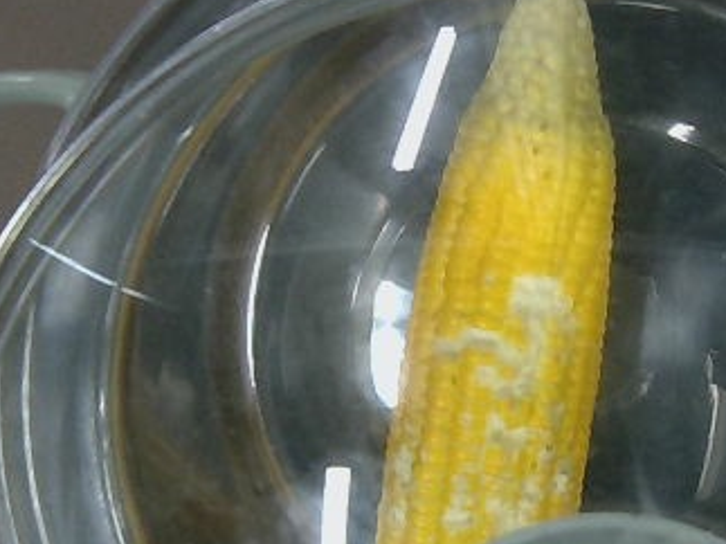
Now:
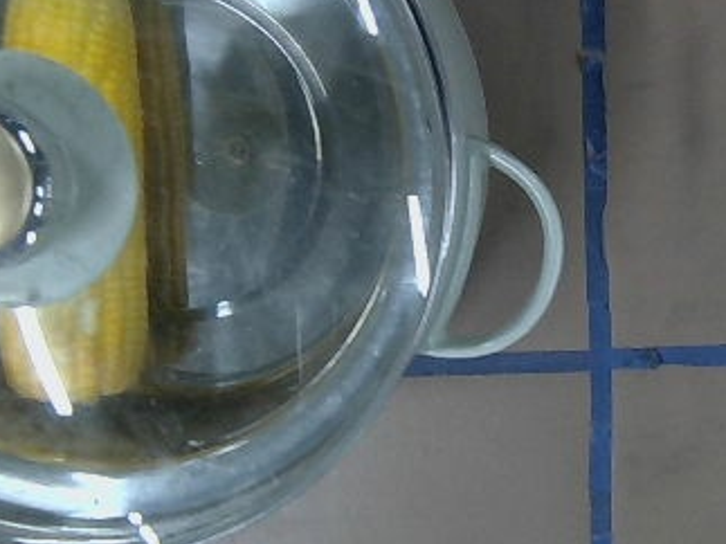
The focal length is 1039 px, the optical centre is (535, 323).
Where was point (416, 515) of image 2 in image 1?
out of view
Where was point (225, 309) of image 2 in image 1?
out of view
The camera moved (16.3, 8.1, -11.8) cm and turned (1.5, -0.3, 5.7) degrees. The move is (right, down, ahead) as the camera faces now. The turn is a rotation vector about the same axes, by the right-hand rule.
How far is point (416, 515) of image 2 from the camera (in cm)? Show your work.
Same point in image 1: out of view, so can't triangulate
Depth by eye ~ 47.7 cm
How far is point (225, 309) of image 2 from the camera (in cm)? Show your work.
Same point in image 1: out of view, so can't triangulate
Depth by eye ~ 41.1 cm
